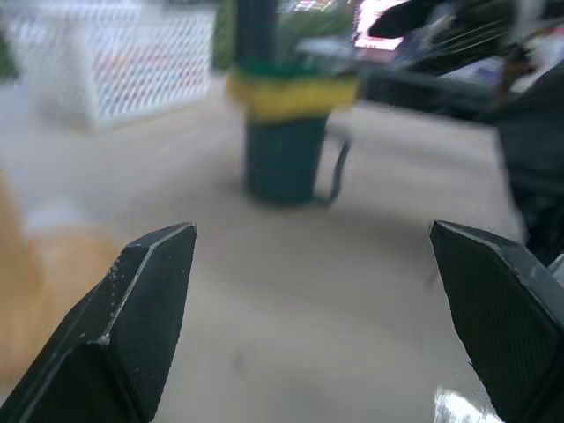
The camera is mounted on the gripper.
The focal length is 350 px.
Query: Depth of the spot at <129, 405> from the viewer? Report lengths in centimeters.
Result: 6.1
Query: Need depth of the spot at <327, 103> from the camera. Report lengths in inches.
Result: 11.4
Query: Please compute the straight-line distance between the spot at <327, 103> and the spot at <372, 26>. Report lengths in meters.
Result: 0.108
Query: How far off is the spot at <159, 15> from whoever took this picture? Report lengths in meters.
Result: 0.461
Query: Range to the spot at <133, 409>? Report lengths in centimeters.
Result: 6.2
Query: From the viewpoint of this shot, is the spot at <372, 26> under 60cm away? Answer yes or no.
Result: Yes.
